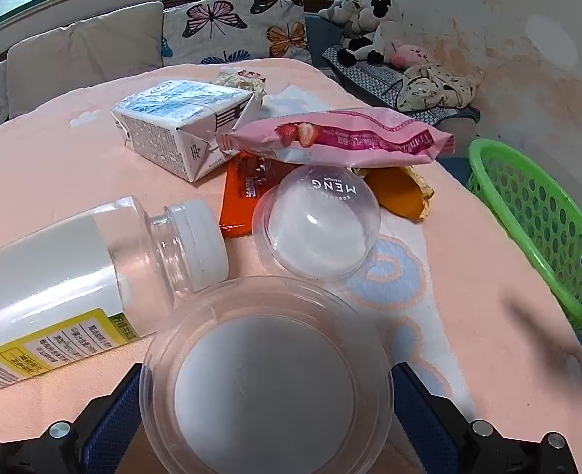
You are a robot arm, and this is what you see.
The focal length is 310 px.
Looking at this photo, what's the depth of the carton at 180,125?
15.9 cm.

Can you tell if the snack bag at 338,141 is closer to the camera than the flat packet at 244,198?
yes

I'd like to know which is nearer the camera: the fruit peel at 402,190 or pixel 411,464.
Going with pixel 411,464.

Estimate the distance that separates the domed lid at 318,222 and pixel 512,233.
Estimated: 17.0 cm.

What's the distance from my viewpoint to the counter at 46,157?
The counter at 46,157 sits about 22.0 cm away.

I want to know how far the bottle at 36,292 is from the counter at 46,157.
Best guess: 22.5 cm.

Find the distance between the plastic bowl at 266,393 and the camera.
About 10.9 cm.

closer to camera: the domed lid at 318,222 or the bottle at 36,292?
Looks like the bottle.

